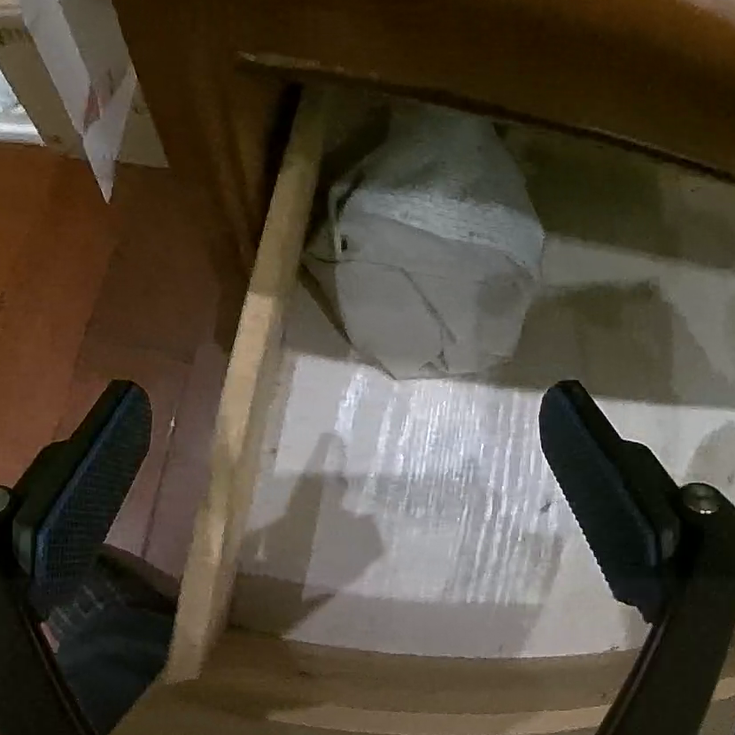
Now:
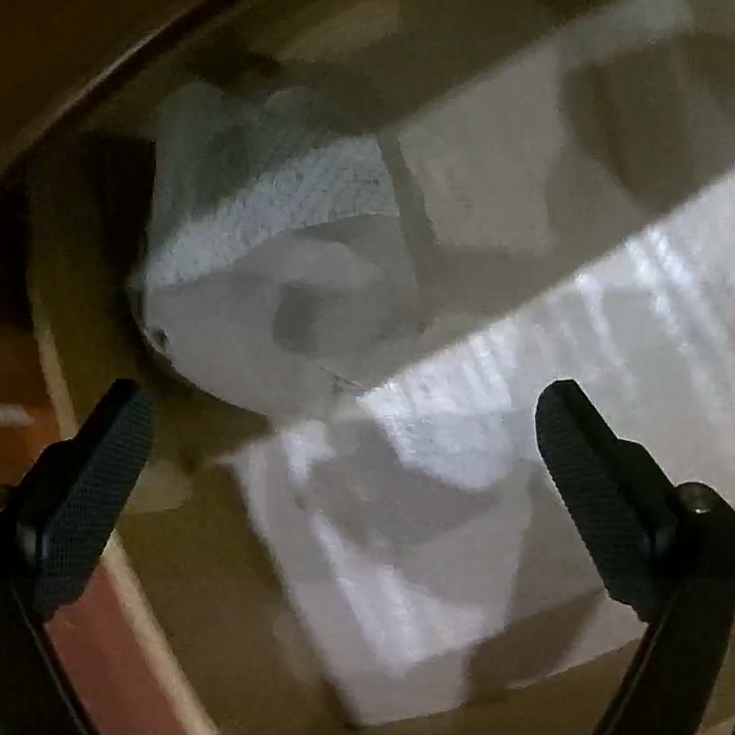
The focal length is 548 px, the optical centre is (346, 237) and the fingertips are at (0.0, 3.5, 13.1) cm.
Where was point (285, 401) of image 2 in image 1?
[380, 348]
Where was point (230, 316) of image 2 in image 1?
[416, 269]
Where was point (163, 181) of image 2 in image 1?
[407, 149]
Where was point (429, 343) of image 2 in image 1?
[488, 376]
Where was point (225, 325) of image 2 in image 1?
[403, 271]
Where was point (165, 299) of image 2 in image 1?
[380, 224]
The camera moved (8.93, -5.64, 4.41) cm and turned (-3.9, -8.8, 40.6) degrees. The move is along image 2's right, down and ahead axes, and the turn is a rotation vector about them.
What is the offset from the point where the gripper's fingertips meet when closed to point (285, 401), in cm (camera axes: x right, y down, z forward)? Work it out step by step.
In image 1: (380, 348)
Lens distortion: small
With the camera's turn undone = (380, 348) rotated by (3.9, 8.8, -40.6) degrees = (512, 237)
Parallax in x = 512 - 285 = 227 px
Pixels from centre = 512 - 346 = 166 px
Depth = (focal length × move right - pixels from centre × move ahead) / parallax = (548 × 8.93 - 166 × 4.41) / 227 = (4893.64 - 732.06) / 227 = 4161.58 / 227 = 18.3 cm
Right of the camera ≈ -2.1 cm
Down from the camera ≈ 5.7 cm
From the fingertips = (right, down, depth) - fingertips = (-2.1, 5.7, 18.3) - (0.0, 3.5, 13.1) = (-2.1, 2.2, 5.2) cm
Would closing now pinch that exact spot? no
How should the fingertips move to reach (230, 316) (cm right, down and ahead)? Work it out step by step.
In image 1: (416, 269)
Lens distortion: small
With the camera's turn undone = (416, 269) rotated by (3.9, 8.8, -40.6) degrees = (488, 151)
Parallax in x = 488 - 230 = 258 px
Pixels from centre = 488 - 346 = 142 px
Depth = (focal length × move right - pixels from centre × move ahead) / parallax = (548 × 8.93 - 142 × 4.41) / 258 = (4893.64 - 626.22) / 258 = 4267.42 / 258 = 16.5 cm
Right of the camera = (x - centre x) × depth / focal length = (230 - 346) × 16.5 / 548 = -3.5 cm
Down from the camera = (y - centre y) × depth / focal length = (316 - 237) × 16.5 / 548 = 2.4 cm
From the fingertips = (right, down, depth) - fingertips = (-3.5, 2.4, 16.5) - (0.0, 3.5, 13.1) = (-3.5, -1.1, 3.4) cm
Would closing now pinch that exact spot? no
